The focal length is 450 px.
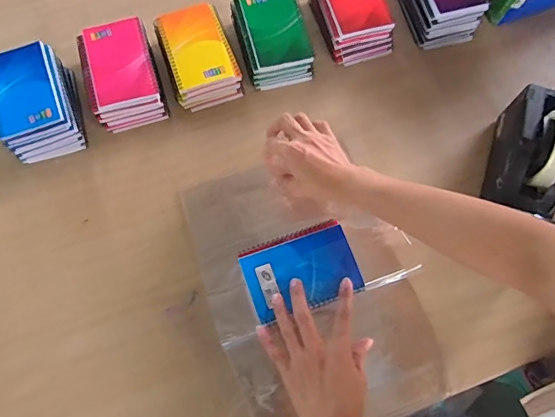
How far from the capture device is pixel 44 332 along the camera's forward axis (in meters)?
0.565

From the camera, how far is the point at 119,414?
0.537 metres

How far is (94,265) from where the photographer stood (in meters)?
0.595

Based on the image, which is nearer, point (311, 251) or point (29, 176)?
point (311, 251)

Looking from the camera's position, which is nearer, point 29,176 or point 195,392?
point 195,392

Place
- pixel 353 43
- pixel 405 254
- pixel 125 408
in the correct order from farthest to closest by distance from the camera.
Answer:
pixel 353 43, pixel 405 254, pixel 125 408

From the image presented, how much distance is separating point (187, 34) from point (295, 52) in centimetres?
15.9

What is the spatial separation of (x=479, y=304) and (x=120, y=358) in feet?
1.493

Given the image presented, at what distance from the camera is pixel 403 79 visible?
27.82 inches

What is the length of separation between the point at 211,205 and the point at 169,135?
5.01 inches

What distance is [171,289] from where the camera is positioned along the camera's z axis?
586 millimetres

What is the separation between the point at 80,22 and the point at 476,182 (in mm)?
647

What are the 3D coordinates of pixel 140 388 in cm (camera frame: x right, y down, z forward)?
(-16.5, 21.6, 54.6)

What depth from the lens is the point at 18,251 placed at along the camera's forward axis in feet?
1.993

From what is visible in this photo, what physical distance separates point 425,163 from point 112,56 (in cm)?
46.8

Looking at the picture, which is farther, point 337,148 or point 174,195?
point 174,195

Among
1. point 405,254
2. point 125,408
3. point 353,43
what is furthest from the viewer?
point 353,43

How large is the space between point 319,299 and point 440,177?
26.5 cm

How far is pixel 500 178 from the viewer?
593 millimetres

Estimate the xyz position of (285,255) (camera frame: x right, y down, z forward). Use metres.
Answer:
(0.009, 0.056, 0.545)

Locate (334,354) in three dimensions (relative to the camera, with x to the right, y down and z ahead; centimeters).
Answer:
(6.0, 15.4, 48.1)

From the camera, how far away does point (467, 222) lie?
0.432 m

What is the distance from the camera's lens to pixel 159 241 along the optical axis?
60.5 cm
